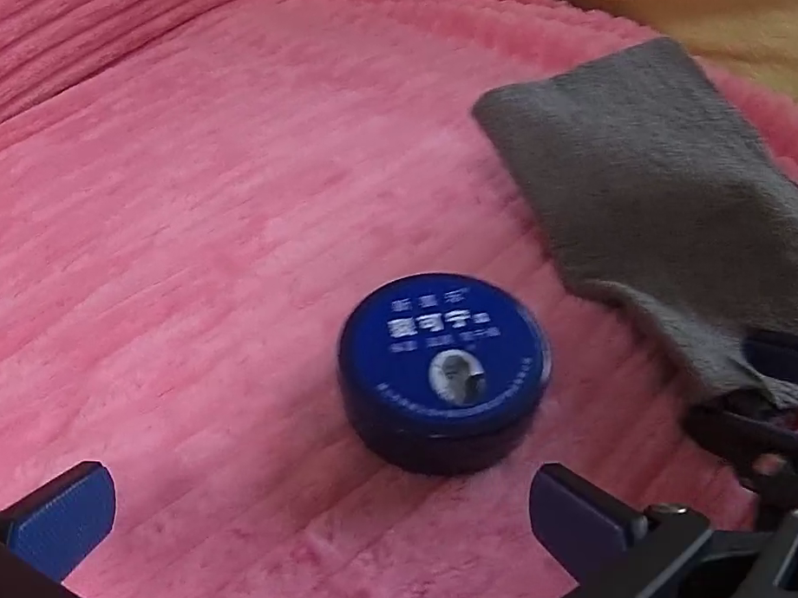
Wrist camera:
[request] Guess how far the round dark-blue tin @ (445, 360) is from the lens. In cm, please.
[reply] 19.1 cm
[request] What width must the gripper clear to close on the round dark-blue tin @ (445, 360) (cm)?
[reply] 6.3 cm
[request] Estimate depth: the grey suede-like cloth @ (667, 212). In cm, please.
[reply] 21.9 cm
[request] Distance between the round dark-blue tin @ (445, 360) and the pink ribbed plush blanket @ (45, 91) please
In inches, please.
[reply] 13.1 in
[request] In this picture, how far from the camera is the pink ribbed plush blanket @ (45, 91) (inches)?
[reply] 14.9 in
